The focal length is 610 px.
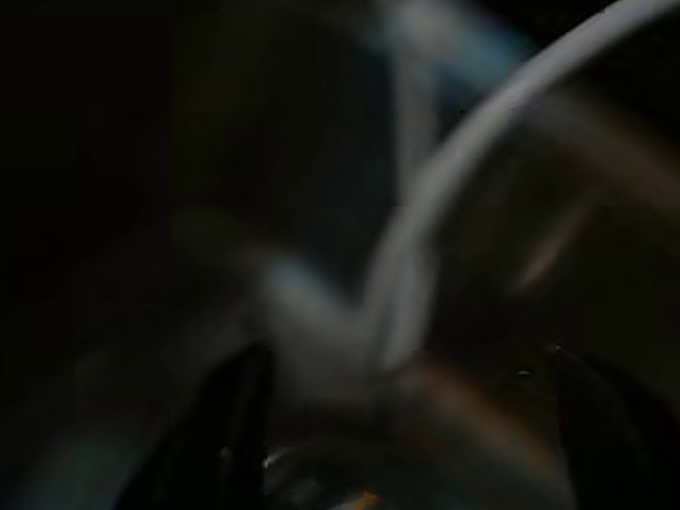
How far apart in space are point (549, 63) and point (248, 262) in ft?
0.768

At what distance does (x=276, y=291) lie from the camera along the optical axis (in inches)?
14.61

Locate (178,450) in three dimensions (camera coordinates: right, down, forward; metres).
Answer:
(-0.021, 0.026, 0.080)

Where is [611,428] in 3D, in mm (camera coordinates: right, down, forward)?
(39, 25, 86)

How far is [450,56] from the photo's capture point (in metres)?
0.271

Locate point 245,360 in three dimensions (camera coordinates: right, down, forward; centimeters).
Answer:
(-1.5, 1.7, 10.0)

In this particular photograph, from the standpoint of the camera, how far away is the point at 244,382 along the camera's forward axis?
0.093 metres

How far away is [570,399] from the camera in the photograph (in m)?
0.097

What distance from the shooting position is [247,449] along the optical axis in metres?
0.085

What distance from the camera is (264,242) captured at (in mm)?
369

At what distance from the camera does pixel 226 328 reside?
1.161 feet

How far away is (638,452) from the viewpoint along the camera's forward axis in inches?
3.04

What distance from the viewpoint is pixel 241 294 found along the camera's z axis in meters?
0.367
